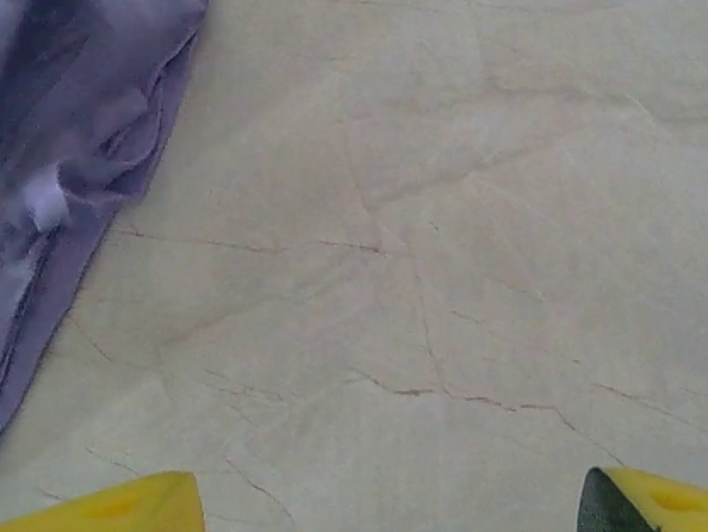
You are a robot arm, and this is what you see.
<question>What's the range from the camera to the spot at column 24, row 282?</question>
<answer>253 mm</answer>
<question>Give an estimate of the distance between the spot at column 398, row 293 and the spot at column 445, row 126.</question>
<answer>70 mm</answer>
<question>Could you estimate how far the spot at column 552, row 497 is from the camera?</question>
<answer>207 mm</answer>
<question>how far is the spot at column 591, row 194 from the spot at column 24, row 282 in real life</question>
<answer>212 mm</answer>
